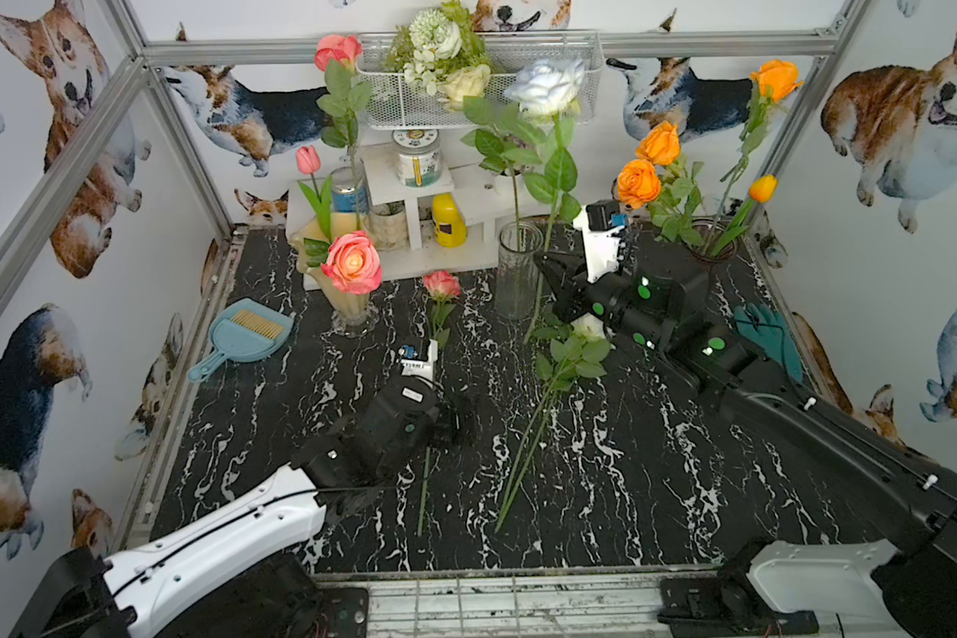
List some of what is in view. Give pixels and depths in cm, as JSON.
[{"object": "teal dustpan with brush", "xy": [249, 329], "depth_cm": 105.1}]
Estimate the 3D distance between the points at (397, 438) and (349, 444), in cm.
6.0
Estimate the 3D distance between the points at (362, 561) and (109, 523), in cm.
41.1
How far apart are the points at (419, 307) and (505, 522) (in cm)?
43.3
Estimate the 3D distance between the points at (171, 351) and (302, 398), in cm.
29.2
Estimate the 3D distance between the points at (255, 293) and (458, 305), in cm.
41.8
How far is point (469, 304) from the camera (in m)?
1.105
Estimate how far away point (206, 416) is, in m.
0.961
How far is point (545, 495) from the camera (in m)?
0.864
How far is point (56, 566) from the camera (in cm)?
42.8
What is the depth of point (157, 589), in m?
0.434
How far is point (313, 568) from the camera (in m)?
0.798
